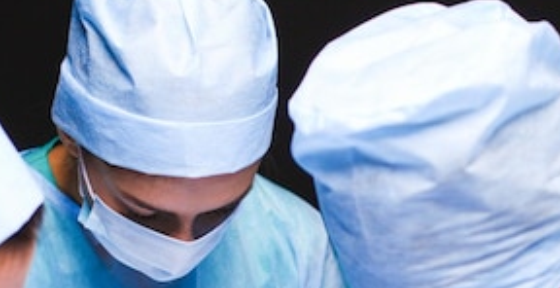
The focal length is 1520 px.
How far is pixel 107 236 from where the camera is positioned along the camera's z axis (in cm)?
186

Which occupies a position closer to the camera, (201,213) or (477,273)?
(477,273)

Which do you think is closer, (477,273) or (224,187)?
(477,273)

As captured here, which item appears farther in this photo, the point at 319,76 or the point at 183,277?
the point at 183,277

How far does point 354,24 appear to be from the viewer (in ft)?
8.34

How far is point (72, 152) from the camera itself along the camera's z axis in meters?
1.90

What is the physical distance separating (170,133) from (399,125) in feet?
1.50

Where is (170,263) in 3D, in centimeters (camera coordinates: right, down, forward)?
(-13, 15, 185)

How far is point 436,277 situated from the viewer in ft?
4.77

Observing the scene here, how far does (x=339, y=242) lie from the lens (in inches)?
58.6

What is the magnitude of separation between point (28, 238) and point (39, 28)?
3.74 feet

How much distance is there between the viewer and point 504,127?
4.64 feet

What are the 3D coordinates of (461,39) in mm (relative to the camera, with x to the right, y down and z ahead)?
(171, -98, 1431)

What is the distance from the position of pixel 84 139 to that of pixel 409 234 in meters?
0.55

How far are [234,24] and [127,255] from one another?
32 centimetres

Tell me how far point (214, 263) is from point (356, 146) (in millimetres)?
698

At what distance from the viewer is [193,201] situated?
182 centimetres

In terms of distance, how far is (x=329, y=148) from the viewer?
1.39 m

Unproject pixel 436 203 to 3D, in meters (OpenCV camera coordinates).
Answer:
(0.15, 0.06, 1.41)

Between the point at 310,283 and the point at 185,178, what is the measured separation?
392 mm

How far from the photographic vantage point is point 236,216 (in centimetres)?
208
